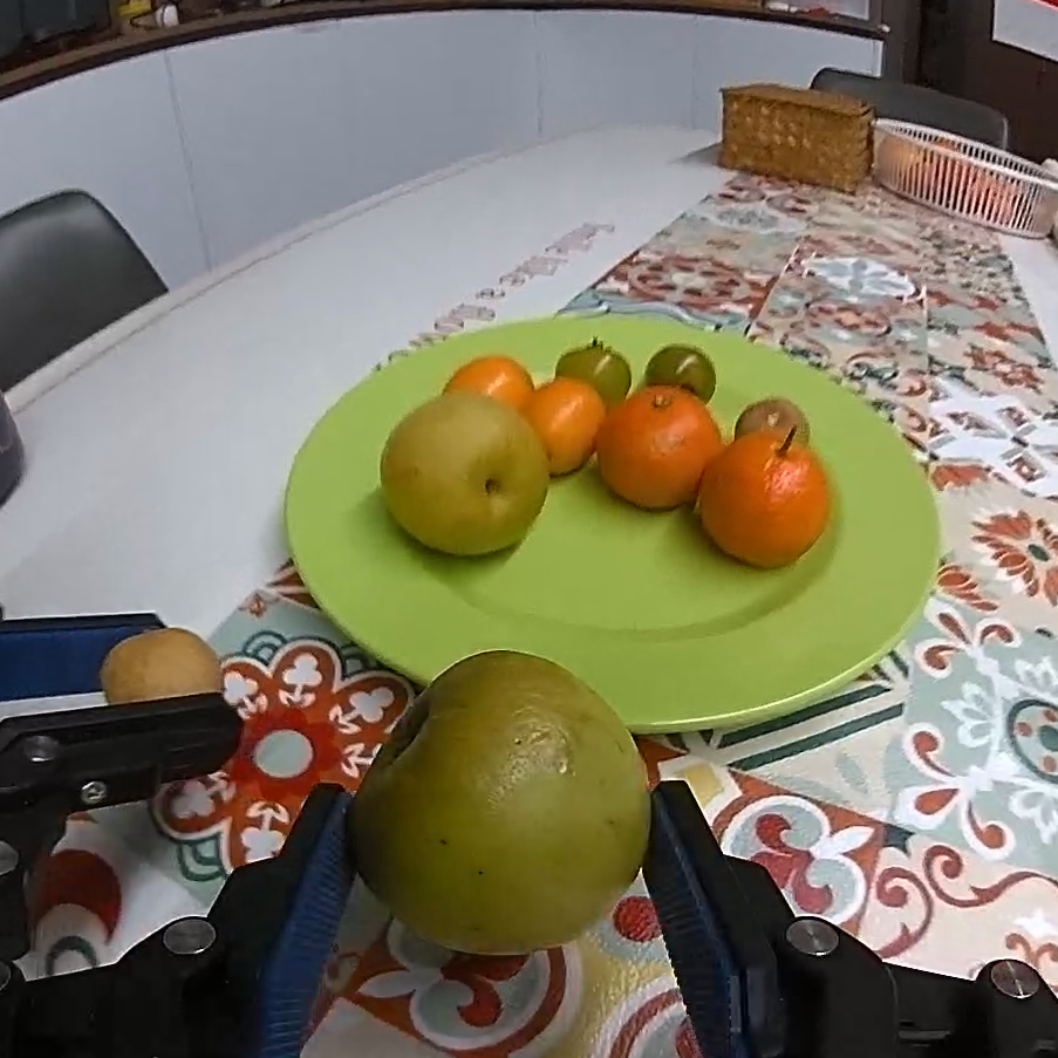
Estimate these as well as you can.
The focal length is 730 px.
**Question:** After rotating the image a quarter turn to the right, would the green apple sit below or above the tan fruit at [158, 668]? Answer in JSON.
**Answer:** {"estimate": "below"}

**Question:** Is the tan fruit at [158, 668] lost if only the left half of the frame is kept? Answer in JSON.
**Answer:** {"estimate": "no"}

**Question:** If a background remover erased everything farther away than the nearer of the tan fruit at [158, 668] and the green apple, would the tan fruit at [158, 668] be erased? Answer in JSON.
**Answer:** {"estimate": "yes"}

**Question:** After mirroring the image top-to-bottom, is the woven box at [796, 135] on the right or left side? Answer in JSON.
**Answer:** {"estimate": "right"}

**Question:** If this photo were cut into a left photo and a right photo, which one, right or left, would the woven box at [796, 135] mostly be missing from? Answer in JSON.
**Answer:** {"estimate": "left"}

